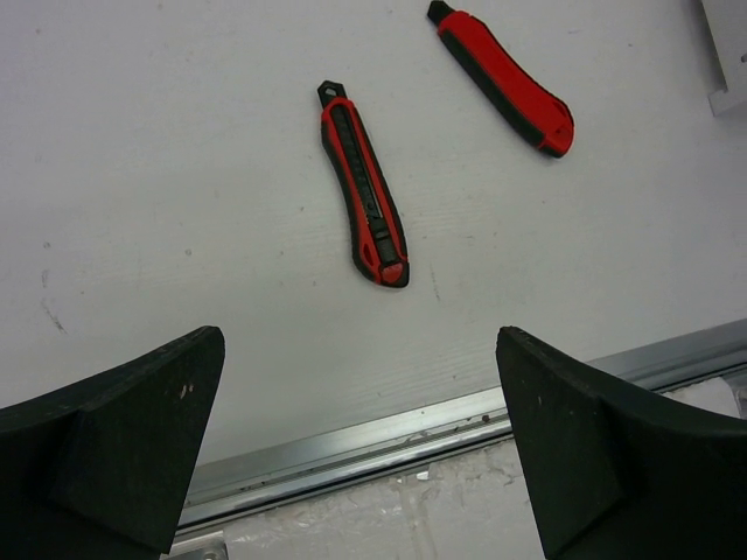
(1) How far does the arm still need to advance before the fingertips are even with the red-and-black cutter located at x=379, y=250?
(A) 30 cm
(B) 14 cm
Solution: (B)
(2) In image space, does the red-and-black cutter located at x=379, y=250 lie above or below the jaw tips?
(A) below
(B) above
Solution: (B)
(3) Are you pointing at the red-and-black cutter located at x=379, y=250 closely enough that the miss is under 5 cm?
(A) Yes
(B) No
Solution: (B)
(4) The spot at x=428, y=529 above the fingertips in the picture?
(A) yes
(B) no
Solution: (B)
